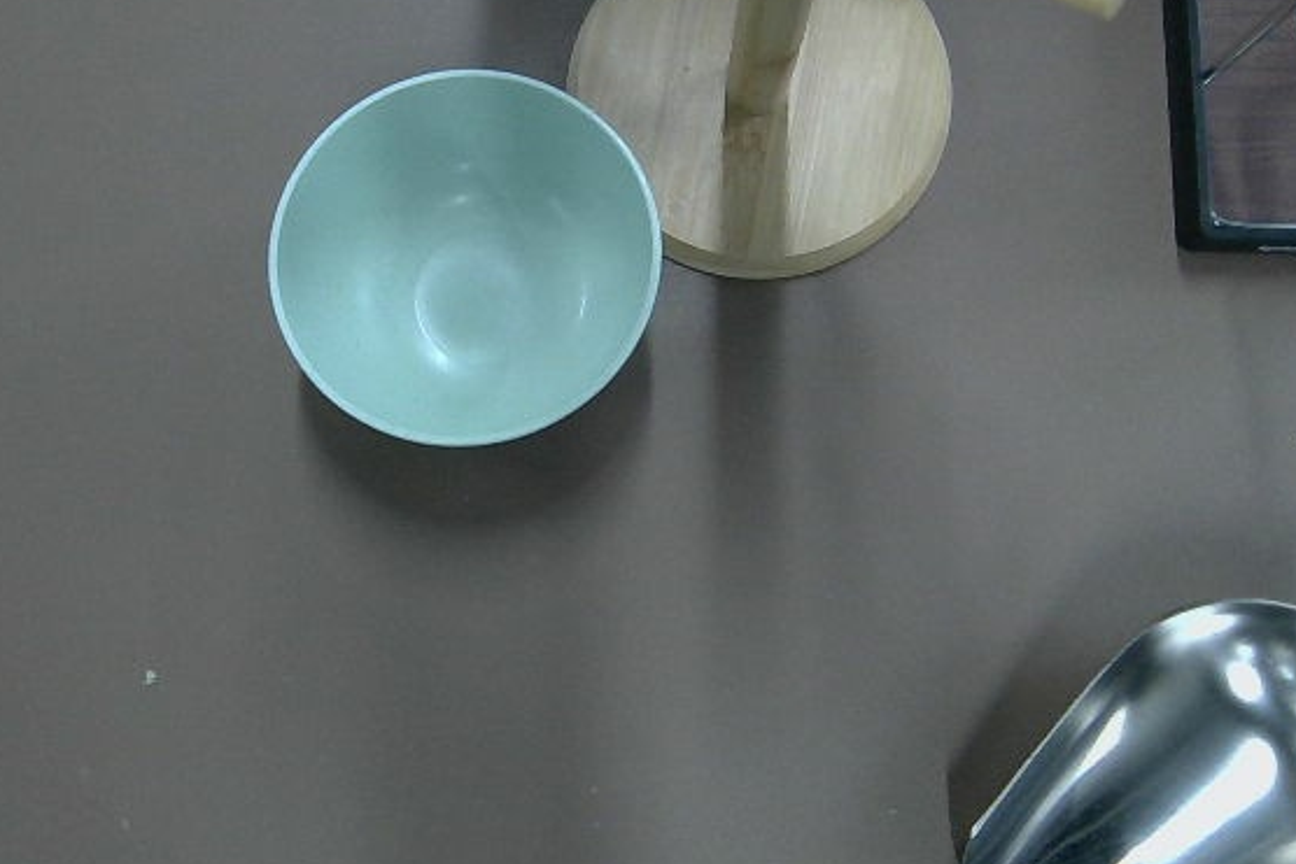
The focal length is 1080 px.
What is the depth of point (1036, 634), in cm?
38.9
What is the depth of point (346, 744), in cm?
39.3
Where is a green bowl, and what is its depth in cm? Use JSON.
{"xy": [469, 243], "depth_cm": 41.5}
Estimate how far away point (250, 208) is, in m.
0.43
